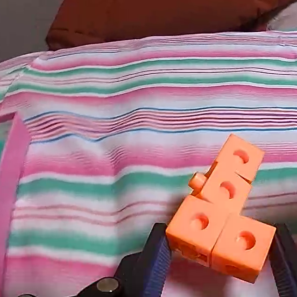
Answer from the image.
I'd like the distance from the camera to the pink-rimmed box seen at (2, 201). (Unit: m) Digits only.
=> 0.182
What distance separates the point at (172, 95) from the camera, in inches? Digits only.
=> 10.8
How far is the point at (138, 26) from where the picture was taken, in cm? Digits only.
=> 45.6
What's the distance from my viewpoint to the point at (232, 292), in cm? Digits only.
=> 13.5
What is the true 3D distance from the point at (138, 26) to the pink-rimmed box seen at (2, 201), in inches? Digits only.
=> 14.7
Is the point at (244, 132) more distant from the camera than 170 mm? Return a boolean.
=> true
